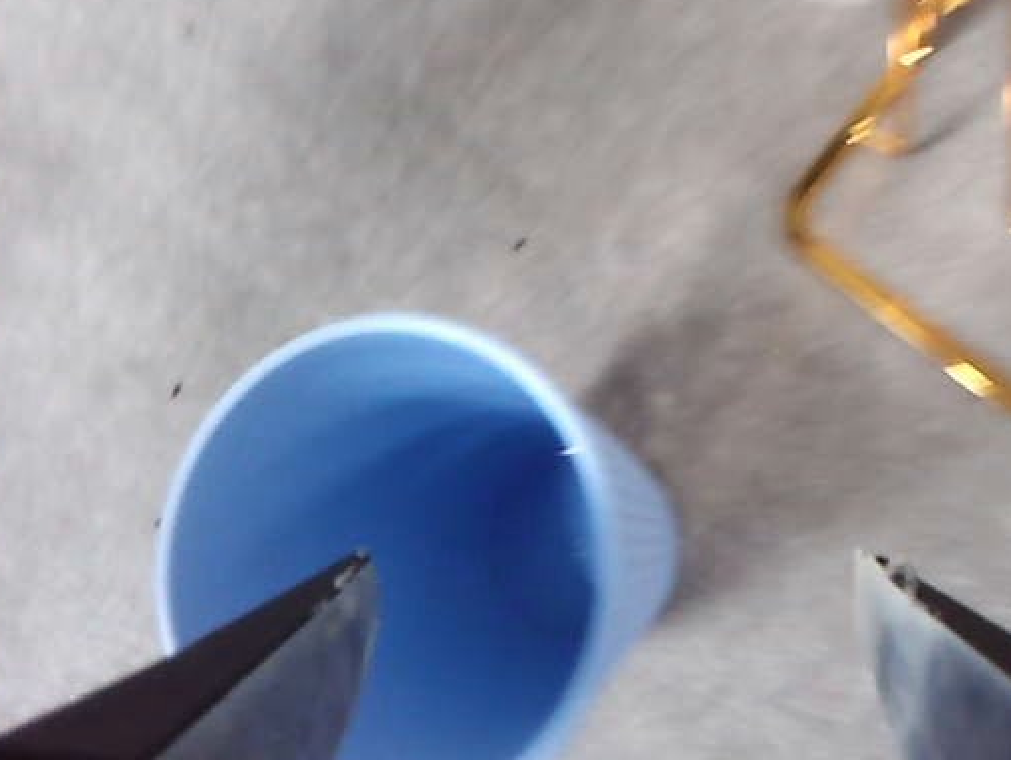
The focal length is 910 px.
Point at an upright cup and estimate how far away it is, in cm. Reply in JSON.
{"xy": [407, 567], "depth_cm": 21.4}
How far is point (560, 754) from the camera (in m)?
0.24
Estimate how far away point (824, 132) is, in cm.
24.2
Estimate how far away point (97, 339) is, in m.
0.30
